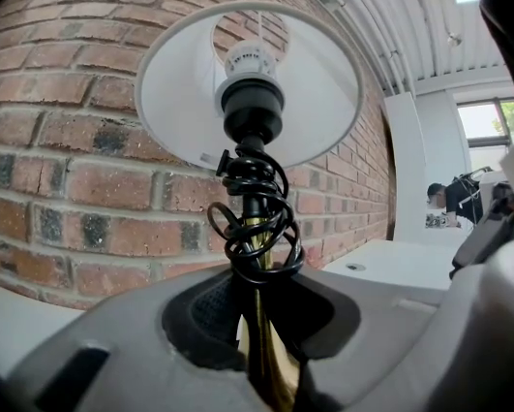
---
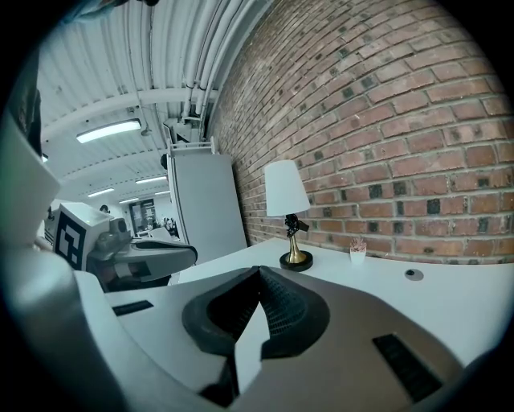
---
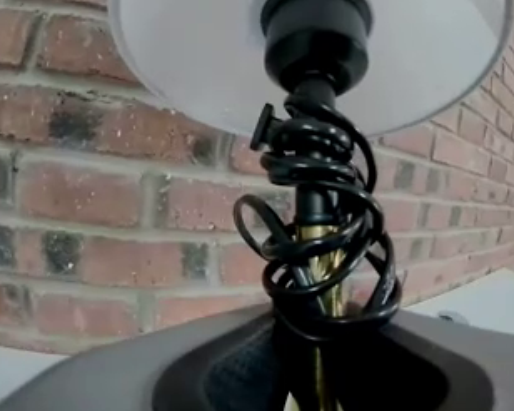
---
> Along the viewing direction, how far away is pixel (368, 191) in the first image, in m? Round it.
0.59m.
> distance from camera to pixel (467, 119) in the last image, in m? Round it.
0.34m.
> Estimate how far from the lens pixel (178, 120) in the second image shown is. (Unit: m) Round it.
1.88m.
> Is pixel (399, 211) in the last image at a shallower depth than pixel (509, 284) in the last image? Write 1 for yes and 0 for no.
1
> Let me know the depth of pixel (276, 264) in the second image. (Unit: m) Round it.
0.47m.
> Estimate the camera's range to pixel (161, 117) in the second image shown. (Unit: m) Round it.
1.68m.
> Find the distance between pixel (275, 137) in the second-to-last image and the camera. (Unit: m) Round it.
0.63m.
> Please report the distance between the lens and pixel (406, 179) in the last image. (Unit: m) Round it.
0.31m.
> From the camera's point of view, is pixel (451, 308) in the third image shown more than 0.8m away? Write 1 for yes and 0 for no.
0
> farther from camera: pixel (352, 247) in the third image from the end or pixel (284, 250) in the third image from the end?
Pixel (352, 247) in the third image from the end.
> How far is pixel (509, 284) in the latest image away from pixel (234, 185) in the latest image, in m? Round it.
0.73m.
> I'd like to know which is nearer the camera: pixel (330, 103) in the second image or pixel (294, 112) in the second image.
Pixel (330, 103) in the second image.
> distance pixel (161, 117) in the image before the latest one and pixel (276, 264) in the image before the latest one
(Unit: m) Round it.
3.08m.
